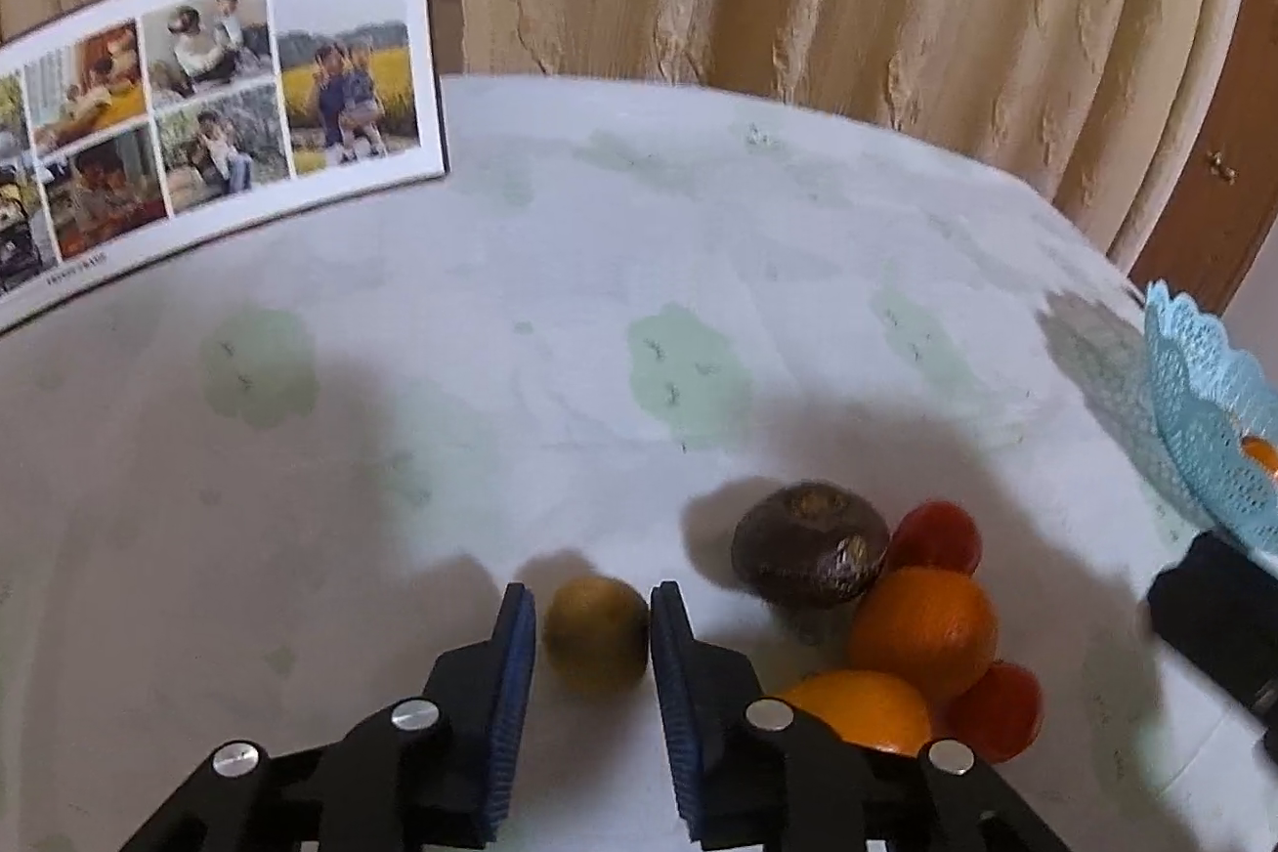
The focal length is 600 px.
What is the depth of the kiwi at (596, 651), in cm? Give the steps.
Physical size ≈ 2.6 cm
Edges: (596, 575), (596, 693)
Size in pixels = 693 - 575 = 118 px
Depth = focal length · physical size / size in pixels = 600 · 2.6 / 118 = 13.2 cm
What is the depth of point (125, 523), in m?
0.140
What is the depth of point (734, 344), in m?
0.221
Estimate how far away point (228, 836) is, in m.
0.051
